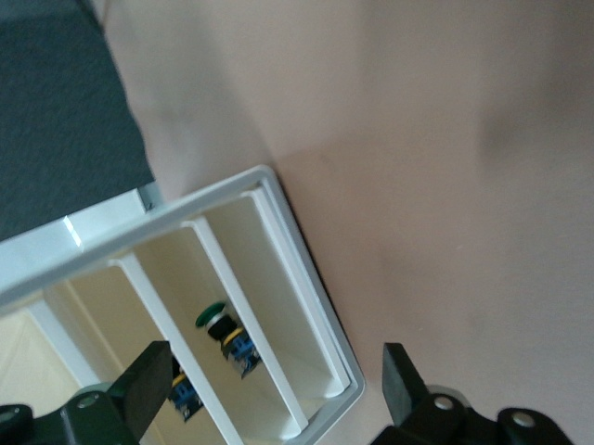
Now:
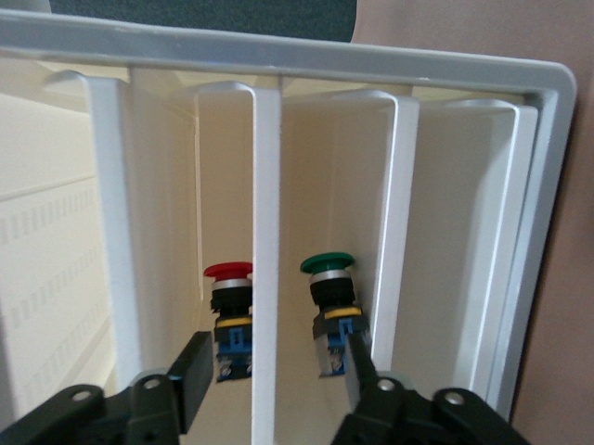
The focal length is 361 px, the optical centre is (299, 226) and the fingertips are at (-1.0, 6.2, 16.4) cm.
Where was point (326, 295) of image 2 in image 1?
[218, 332]
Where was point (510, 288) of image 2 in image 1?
[303, 273]
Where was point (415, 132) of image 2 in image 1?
[211, 231]
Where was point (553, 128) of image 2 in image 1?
[273, 193]
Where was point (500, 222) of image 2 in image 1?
[279, 246]
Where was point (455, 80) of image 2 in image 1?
[215, 200]
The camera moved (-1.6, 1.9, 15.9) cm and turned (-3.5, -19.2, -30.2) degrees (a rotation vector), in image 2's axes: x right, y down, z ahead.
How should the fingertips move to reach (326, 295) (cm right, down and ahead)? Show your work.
In image 1: (218, 332)
Lens distortion: small
With the camera's turn undone = (218, 332) rotated by (3.5, 19.2, 30.2) degrees = (301, 284)
Shift in x = 301 - 326 = -25 px
Pixels from centre = 301 - 299 = 2 px
Depth = (focal length * move right - pixels from centre * move ahead) / shift = (361 * (-1.6) - 2 * 15.9) / (-25) = (-577.6 - 31.8) / (-25) = -609.4 / (-25) = 24.4 cm
Right of the camera = (x - centre x) * depth / focal length = (326 - 299) * 24.4 / 361 = 1.8 cm
Down from the camera = (y - centre y) * depth / focal length = (295 - 226) * 24.4 / 361 = 4.7 cm
Offset = (right, down, depth) - fingertips = (1.8, 4.7, 24.4) - (-1.0, 6.2, 16.4) = (2.8, -1.5, 8.0) cm
Would the fingertips close on that exact spot? no
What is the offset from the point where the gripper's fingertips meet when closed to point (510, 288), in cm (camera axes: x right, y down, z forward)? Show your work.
In image 1: (303, 273)
Lens distortion: small
With the camera's turn undone = (303, 273) rotated by (3.5, 19.2, 30.2) degrees = (403, 281)
Shift in x = 403 - 510 = -107 px
Pixels from centre = 403 - 299 = 104 px
Depth = (focal length * move right - pixels from centre * move ahead) / shift = (361 * (-1.6) - 104 * 15.9) / (-107) = (-577.6 - 1653.6) / (-107) = -2231.2 / (-107) = 20.9 cm
Right of the camera = (x - centre x) * depth / focal length = (510 - 299) * 20.9 / 361 = 12.2 cm
Down from the camera = (y - centre y) * depth / focal length = (288 - 226) * 20.9 / 361 = 3.6 cm
Offset = (right, down, depth) - fingertips = (12.2, 3.6, 20.9) - (-1.0, 6.2, 16.4) = (13.2, -2.6, 4.5) cm
Would the fingertips close on that exact spot? no
